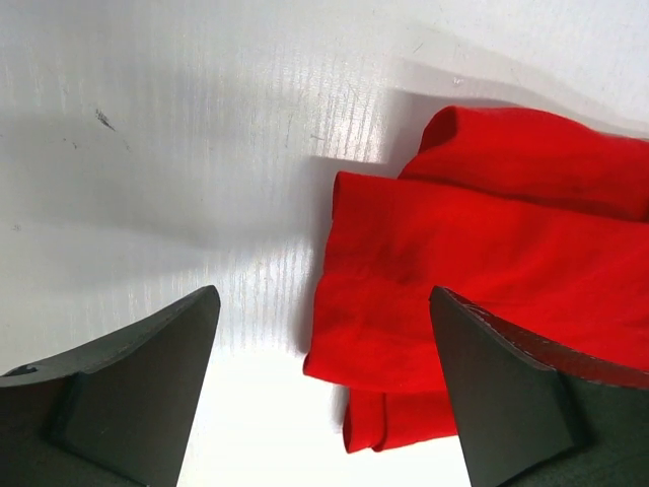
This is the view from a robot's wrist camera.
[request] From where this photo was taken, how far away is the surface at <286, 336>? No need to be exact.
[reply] 0.19 metres
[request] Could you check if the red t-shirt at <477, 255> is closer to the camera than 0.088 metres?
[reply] no
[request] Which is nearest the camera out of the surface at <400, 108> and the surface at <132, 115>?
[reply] the surface at <132, 115>
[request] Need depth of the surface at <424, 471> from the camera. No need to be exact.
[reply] 0.26 metres
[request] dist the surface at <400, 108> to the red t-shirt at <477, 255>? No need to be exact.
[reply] 0.07 metres
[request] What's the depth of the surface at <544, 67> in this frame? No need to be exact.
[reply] 0.17 metres
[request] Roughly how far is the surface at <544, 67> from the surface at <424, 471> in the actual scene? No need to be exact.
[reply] 0.24 metres
